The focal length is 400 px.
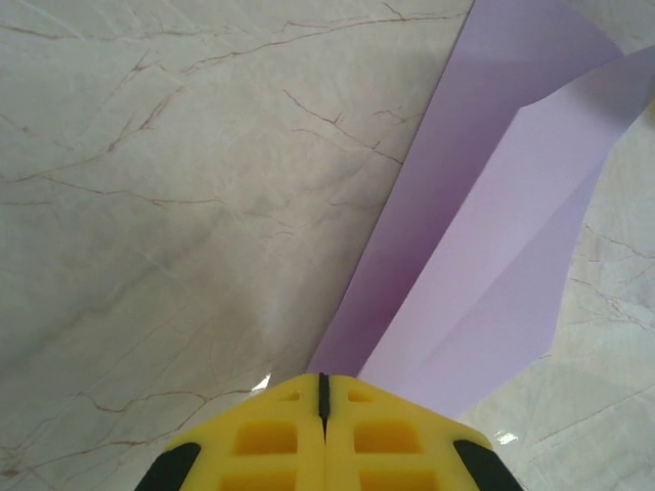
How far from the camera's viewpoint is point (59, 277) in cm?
8.4

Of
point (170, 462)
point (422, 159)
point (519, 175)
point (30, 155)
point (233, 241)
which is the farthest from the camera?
point (519, 175)

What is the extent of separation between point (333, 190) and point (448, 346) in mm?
71

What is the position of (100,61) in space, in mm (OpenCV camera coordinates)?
(-46, -39, 83)

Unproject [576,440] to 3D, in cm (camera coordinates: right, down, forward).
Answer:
(12.0, 9.1, 18.6)

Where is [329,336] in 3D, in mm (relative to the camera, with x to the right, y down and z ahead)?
(2, 26, 116)

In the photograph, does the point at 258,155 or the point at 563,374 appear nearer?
the point at 258,155

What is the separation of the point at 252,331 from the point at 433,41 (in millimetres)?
103

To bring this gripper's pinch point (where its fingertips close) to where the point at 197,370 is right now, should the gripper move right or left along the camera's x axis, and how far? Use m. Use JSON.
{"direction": "left", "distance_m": 0.032}

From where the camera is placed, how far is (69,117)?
8.2 cm

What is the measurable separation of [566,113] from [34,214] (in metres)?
0.181

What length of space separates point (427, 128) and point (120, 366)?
0.108 m

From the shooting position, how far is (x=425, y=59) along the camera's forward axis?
123mm

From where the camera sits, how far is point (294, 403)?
0.077m

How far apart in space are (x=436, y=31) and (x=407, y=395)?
11.8 centimetres

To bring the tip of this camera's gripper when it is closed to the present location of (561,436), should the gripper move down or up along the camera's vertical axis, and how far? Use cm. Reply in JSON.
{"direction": "down", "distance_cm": 5.1}

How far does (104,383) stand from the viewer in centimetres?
9.0

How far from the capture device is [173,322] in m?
0.095

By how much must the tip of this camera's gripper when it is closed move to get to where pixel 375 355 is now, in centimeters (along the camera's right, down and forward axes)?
(1.6, -0.1, 3.3)

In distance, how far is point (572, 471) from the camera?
187 mm

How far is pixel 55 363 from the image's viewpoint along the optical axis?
3.33 inches

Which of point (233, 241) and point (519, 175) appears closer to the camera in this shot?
point (233, 241)

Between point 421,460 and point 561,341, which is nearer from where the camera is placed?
point 421,460

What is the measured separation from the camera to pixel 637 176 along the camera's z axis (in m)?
0.190

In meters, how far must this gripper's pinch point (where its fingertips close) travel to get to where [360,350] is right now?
0.032

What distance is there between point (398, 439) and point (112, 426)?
6.5 centimetres

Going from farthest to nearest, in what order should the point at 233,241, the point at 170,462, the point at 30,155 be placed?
the point at 233,241 → the point at 30,155 → the point at 170,462
